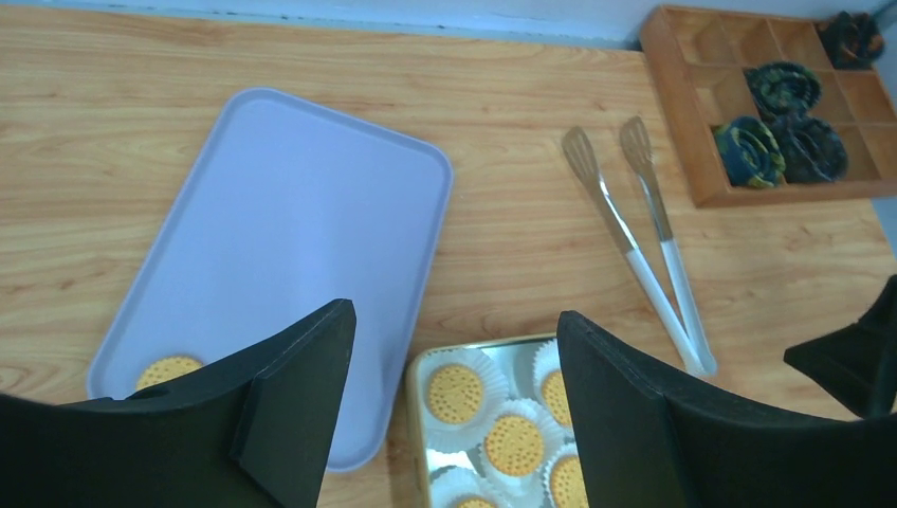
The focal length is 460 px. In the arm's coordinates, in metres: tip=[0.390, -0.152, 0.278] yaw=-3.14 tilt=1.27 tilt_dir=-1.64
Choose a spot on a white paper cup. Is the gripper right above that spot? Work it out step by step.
White paper cup: pixel (453, 438)
Where the gripper would land: (382, 393)
Offset right in the picture ≈ 0.059 m
Offset up in the picture ≈ -0.034 m
Picture right, in the arm's axes = (cos(yaw), sin(yaw)) = (cos(-3.14), sin(-3.14)) = (-1.000, -0.002)
Picture up, in the arm's axes = (-sin(yaw), cos(yaw)) = (0.002, -1.000)
Move = offset right × picture right + offset up × picture up = 0.059 × (-1.000, -0.002) + (-0.034) × (0.002, -1.000) = (-0.059, 0.034) m
Goal = tip + move = (0.390, -0.152) + (-0.059, 0.034) = (0.331, -0.118) m
Distance to move = √((-0.059)² + 0.034²) = 0.068 m
Lined up (within 0.02 m)? 0.068 ≥ 0.02, so no
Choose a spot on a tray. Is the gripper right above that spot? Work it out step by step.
Tray: pixel (304, 222)
Where the gripper would land: (382, 393)
Offset right in the picture ≈ -0.082 m
Offset up in the picture ≈ 0.143 m
Picture right, in the arm's axes = (cos(yaw), sin(yaw)) = (cos(-3.14), sin(-3.14)) = (-1.000, -0.002)
Picture up, in the arm's axes = (-sin(yaw), cos(yaw)) = (0.002, -1.000)
Move = offset right × picture right + offset up × picture up = -0.082 × (-1.000, -0.002) + 0.143 × (0.002, -1.000) = (0.082, -0.143) m
Goal = tip + move = (0.390, -0.152) + (0.082, -0.143) = (0.472, -0.295) m
Distance to move = √(0.082² + (-0.143)²) = 0.165 m
Lined up (within 0.02 m)? 0.165 ≥ 0.02, so no
